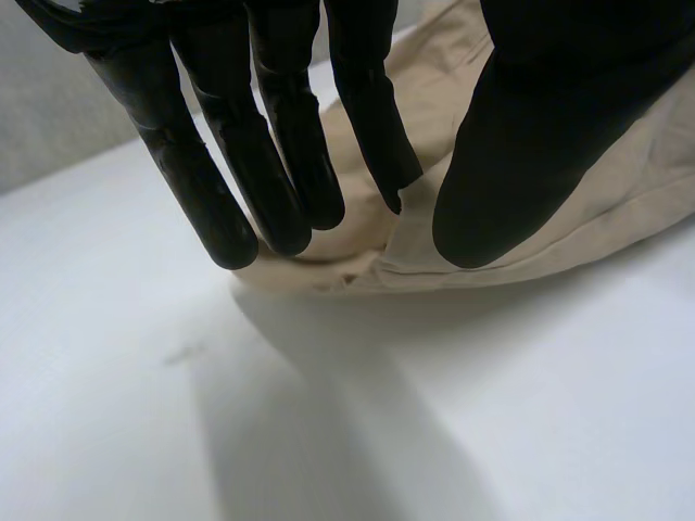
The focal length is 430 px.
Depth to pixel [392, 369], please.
Close to 21.6 cm.
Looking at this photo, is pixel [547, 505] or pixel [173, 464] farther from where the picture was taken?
pixel [173, 464]
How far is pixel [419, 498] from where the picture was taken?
It's roughly 16.6 cm from the lens.
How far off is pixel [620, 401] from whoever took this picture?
Approximately 17.5 cm.
